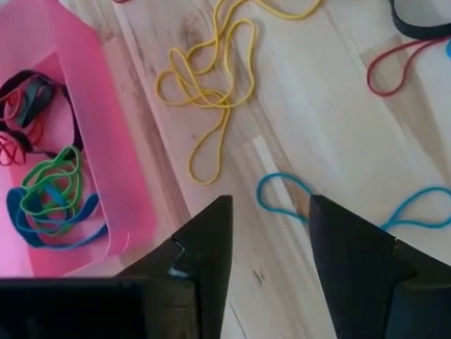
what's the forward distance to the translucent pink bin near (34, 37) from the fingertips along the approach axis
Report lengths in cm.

28.0cm

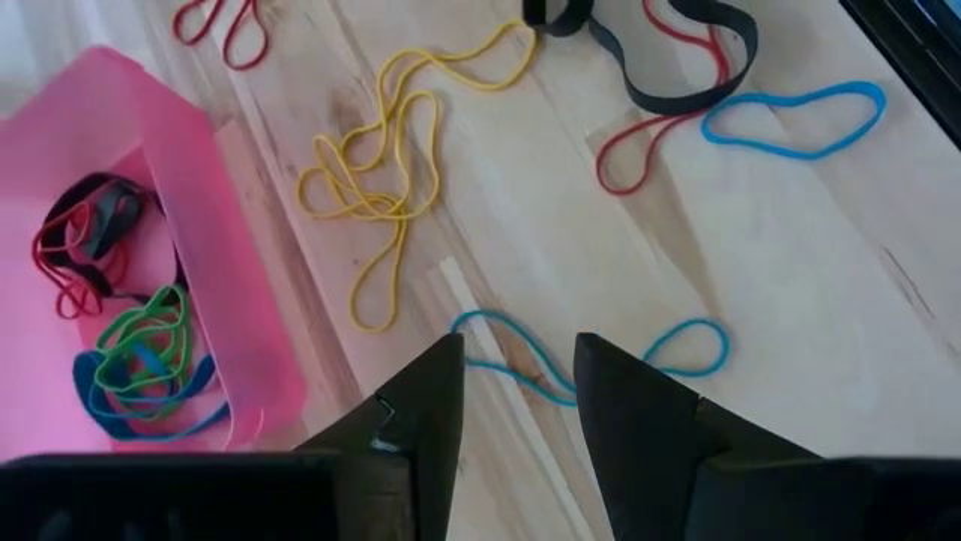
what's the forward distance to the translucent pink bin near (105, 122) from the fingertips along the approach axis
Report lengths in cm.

25.6cm

